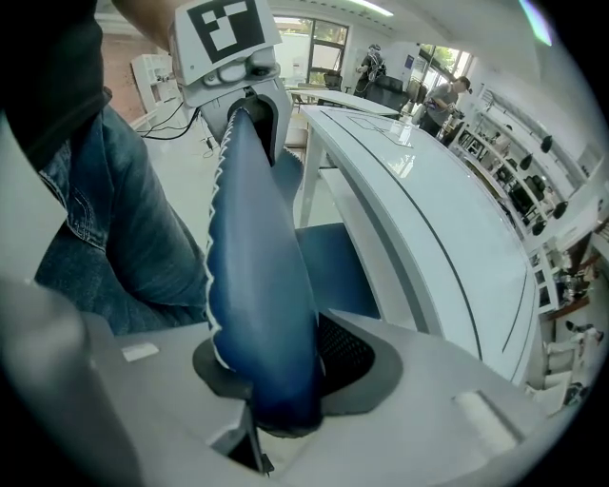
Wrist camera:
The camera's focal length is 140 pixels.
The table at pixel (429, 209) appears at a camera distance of 0.145 metres.
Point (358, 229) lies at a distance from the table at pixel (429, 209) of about 0.230 metres.
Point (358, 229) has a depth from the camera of 0.374 metres.
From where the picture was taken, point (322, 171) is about 0.499 metres away.
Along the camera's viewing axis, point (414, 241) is 0.118 metres out.
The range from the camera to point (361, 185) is 0.171 metres.
